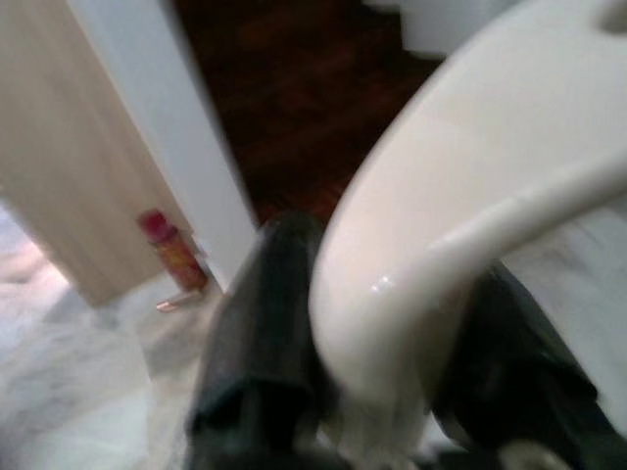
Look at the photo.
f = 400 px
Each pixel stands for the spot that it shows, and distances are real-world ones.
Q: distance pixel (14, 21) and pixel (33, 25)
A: around 3.6 cm
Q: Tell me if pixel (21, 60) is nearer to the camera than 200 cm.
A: yes
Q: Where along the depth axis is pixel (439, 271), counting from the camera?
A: around 6.3 cm
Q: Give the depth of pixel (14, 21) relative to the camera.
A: around 91.9 cm
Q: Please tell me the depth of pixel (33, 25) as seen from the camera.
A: around 93.7 cm
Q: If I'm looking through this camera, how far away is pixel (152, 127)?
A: around 84.9 cm
